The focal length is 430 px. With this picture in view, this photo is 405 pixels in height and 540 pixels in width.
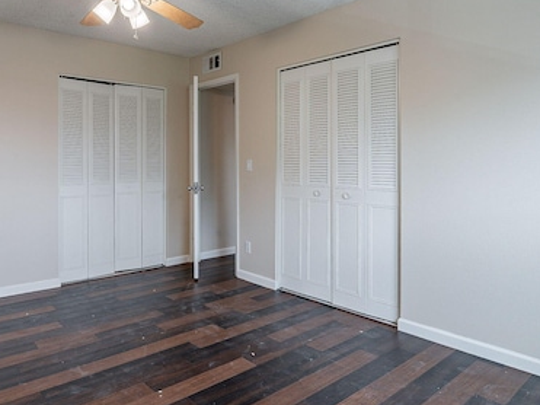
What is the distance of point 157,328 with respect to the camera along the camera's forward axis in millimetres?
3149

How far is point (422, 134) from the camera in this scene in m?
3.06

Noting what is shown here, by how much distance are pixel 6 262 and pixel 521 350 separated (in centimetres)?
403

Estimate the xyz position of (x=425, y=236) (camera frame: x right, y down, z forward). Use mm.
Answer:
(1073, 226, 3112)

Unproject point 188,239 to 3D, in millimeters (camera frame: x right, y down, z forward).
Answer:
(-1020, 444, 5220)

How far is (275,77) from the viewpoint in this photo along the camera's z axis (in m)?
4.03

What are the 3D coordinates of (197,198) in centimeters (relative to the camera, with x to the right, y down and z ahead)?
(-76, -5, 433)

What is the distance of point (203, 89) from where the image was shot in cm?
518

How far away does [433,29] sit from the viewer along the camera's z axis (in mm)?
2948

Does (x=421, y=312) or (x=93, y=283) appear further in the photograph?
(x=93, y=283)

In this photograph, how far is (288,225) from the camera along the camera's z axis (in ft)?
13.5

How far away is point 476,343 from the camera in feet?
9.56

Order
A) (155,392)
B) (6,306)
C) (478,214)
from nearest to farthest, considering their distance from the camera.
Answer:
(155,392) < (478,214) < (6,306)

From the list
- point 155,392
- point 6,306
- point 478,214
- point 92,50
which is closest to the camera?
point 155,392

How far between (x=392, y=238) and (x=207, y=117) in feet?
9.92

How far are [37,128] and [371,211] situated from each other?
3.13 metres

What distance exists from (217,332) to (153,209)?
2188 millimetres

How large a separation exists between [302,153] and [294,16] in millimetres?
1209

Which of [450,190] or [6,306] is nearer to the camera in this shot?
[450,190]

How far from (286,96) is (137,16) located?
188 cm

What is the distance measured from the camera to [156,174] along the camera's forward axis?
15.9ft

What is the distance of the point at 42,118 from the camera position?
3859 mm

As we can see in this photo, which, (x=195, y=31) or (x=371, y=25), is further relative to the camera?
(x=195, y=31)
